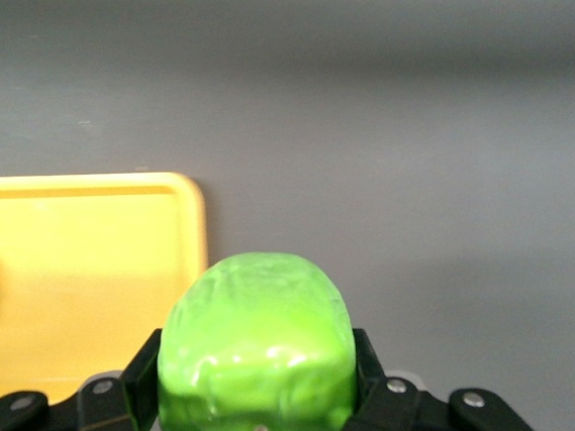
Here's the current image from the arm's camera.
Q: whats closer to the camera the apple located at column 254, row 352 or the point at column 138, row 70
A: That would be the apple located at column 254, row 352.
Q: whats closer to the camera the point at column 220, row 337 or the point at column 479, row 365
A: That would be the point at column 220, row 337.
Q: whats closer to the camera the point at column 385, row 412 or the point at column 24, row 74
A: That would be the point at column 385, row 412.
